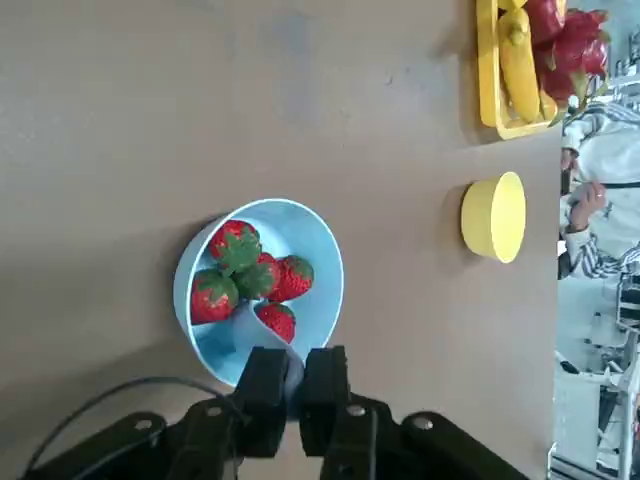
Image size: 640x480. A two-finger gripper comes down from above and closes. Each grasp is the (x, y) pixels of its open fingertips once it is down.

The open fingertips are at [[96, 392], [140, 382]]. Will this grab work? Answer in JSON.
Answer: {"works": false, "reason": "too_narrow"}

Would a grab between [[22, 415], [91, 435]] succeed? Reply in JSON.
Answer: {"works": true}

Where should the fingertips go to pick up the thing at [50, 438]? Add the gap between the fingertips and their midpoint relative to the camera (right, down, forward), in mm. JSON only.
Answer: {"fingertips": [[116, 368], [122, 405]], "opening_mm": 24, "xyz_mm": [-120, 84, 225]}

